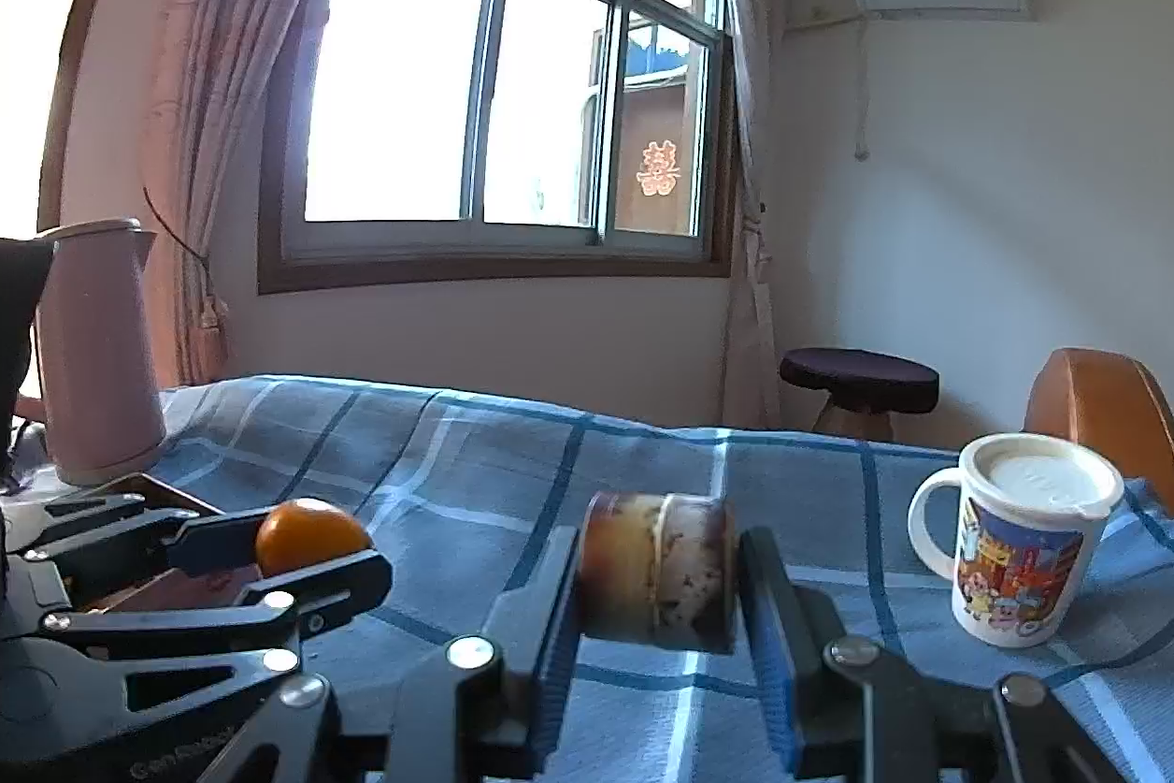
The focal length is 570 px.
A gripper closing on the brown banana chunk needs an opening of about 3 cm.
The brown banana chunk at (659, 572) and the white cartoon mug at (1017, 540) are 22 cm apart.
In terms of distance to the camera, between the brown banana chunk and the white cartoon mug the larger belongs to the white cartoon mug.
